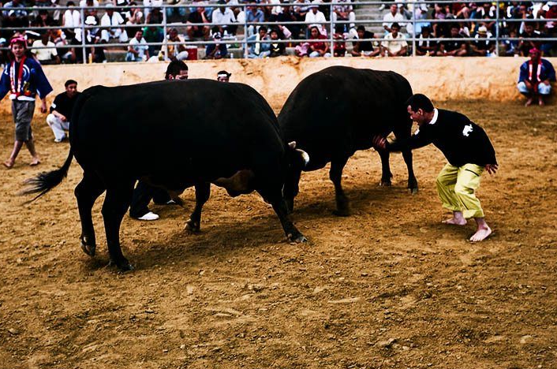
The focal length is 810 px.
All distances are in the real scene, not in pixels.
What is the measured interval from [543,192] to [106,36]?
1100 cm

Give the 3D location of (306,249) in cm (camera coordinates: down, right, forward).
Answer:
(59, 25, 738)

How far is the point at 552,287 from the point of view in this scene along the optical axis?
6249mm

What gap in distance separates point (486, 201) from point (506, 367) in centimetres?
402

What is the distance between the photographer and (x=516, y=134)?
1232 centimetres

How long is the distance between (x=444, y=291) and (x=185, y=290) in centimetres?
206

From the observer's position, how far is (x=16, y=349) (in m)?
5.67

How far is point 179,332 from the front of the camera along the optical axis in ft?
18.9

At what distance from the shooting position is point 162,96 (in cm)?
716

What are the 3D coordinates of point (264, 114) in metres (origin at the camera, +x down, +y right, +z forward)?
(-0.65, -0.13, 7.56)

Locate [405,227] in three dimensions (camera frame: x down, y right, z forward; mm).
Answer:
(424, 1257, 8012)

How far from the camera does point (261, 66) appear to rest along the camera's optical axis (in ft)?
51.3

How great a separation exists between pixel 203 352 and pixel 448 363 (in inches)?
63.3

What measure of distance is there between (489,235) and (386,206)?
155cm

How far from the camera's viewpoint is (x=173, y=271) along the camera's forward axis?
276 inches

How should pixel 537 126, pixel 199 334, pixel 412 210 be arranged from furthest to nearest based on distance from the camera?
pixel 537 126 > pixel 412 210 > pixel 199 334

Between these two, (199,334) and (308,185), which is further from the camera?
(308,185)

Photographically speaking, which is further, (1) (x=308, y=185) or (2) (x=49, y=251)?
(1) (x=308, y=185)

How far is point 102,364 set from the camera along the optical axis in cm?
534

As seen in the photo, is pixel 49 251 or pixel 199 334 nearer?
pixel 199 334

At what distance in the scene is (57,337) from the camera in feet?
19.1

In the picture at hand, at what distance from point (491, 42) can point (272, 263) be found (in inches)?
452

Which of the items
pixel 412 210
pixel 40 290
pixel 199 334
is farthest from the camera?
pixel 412 210
